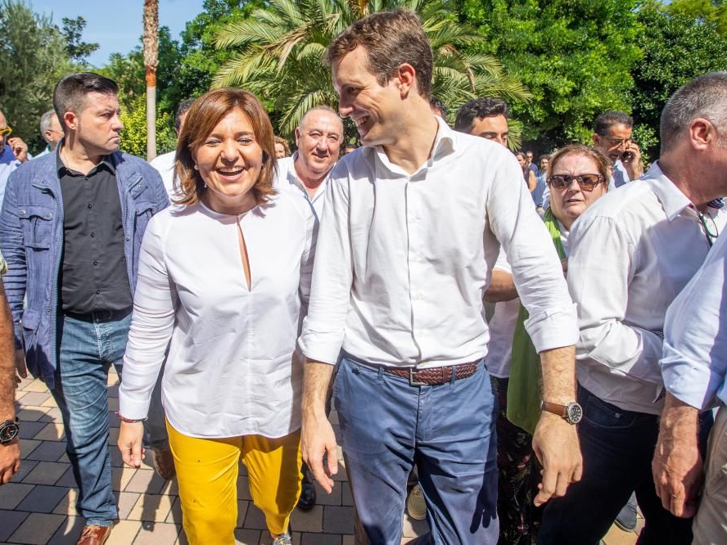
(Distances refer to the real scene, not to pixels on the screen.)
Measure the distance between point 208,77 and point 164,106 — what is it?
2.62 metres

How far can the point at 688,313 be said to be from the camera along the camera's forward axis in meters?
1.53

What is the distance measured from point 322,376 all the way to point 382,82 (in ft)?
3.19

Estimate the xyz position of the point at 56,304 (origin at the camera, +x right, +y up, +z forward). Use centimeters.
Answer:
(-144, -15, 251)

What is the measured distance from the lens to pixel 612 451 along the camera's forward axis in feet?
6.33

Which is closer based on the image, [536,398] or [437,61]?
[536,398]

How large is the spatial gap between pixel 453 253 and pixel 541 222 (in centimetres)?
31

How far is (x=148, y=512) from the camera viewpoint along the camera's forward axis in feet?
9.63

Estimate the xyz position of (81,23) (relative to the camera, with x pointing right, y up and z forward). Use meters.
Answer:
(-25.32, 22.40, 48.01)

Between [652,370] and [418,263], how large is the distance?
3.00ft

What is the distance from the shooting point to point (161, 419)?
3.04 m

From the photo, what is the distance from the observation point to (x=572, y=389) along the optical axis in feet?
5.10

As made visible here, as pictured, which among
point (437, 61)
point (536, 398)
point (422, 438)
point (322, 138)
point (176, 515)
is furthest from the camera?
point (437, 61)

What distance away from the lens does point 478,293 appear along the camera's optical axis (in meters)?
1.78

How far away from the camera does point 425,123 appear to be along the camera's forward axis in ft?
5.63

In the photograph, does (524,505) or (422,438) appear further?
(524,505)

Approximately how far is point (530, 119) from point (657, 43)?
613 cm

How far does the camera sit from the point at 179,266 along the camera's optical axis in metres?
1.94

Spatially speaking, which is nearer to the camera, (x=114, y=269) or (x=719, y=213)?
(x=719, y=213)

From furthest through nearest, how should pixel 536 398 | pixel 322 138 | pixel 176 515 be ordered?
pixel 322 138 > pixel 176 515 > pixel 536 398

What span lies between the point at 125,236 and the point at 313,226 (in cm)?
106

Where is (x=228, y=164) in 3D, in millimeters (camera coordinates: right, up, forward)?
(-503, 400, 1972)

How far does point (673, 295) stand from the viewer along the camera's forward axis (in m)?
1.83
